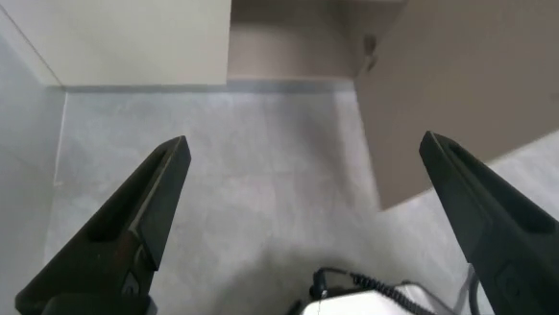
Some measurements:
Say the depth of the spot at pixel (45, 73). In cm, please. 68.2 centimetres
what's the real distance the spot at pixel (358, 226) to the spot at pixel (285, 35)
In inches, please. 22.3 inches
